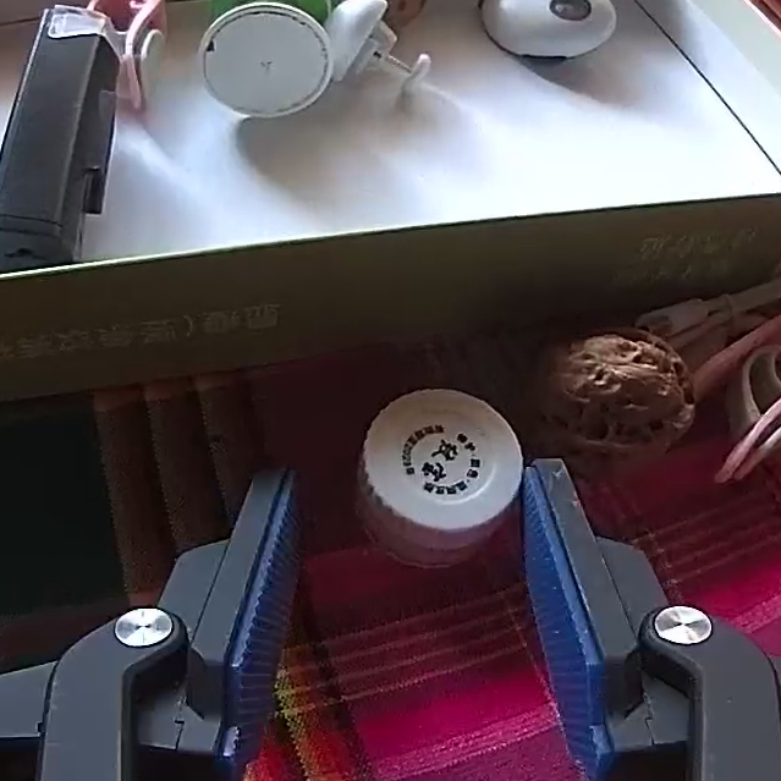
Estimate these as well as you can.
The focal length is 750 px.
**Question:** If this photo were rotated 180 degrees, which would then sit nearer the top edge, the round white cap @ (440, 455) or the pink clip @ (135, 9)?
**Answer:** the round white cap

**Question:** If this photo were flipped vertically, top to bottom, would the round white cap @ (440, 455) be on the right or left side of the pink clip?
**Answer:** right

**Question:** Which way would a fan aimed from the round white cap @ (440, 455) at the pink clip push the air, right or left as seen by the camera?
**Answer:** left

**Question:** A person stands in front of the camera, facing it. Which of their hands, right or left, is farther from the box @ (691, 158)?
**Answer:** right

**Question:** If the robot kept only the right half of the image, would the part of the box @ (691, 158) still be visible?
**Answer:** yes

